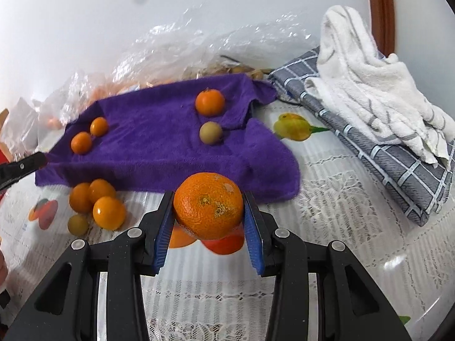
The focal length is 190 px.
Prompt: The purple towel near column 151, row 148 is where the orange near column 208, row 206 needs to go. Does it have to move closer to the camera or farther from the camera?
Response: farther

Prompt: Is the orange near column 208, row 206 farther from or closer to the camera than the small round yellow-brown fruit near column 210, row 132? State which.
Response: closer

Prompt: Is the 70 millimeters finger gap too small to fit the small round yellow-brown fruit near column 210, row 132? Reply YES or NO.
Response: NO

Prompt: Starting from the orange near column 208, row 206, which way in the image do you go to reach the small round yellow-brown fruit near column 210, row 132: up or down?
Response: up

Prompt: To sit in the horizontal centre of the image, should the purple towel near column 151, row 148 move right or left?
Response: right

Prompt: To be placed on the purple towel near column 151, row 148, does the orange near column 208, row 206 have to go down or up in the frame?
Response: up

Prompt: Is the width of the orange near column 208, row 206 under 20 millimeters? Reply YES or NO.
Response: NO

